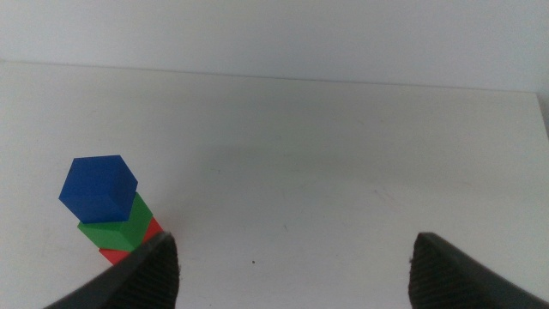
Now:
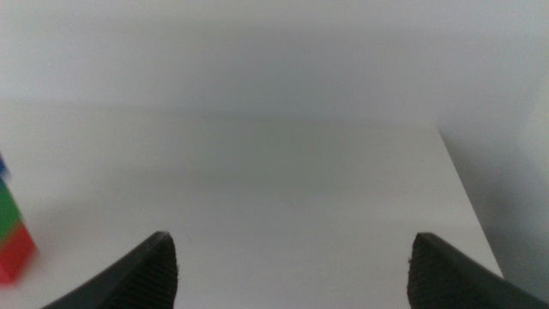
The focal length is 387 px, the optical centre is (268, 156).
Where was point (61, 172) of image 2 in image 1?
[168, 154]
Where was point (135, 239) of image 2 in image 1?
[239, 226]
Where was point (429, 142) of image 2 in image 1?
[527, 118]
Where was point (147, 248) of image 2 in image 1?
on the gripper
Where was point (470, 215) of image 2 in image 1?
out of view
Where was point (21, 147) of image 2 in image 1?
[129, 125]
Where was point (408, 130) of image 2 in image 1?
[505, 102]
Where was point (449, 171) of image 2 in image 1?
[545, 156]
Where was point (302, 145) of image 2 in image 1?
[388, 123]
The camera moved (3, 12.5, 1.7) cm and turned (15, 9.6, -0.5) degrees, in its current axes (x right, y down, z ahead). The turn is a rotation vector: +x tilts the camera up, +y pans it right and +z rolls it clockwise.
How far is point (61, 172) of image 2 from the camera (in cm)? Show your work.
Same point in image 1: (168, 154)
Lens distortion: small
With the camera's turn undone = (168, 154) rotated by (-15, -9.6, 0.5) degrees = (89, 260)
Shift in y = 260 - 172 = 88 px
Pixels from centre = 260 - 156 = 104 px
Depth = (focal length * move down - pixels from centre * move ahead) / shift = (387 * 12.5 - 104 * 1.7) / 88 = (4837.5 - 176.8) / 88 = 4660.7 / 88 = 53.0 cm
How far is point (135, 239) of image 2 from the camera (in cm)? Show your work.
Same point in image 1: (239, 226)
Lens distortion: small
With the camera's turn undone = (239, 226) rotated by (-15, -9.6, 0.5) degrees = (165, 342)
Shift in y = 342 - 239 = 103 px
Pixels from centre = 342 - 156 = 186 px
Depth = (focal length * move down - pixels from centre * move ahead) / shift = (387 * 12.5 - 186 * 1.7) / 103 = (4837.5 - 316.2) / 103 = 4521.3 / 103 = 43.9 cm
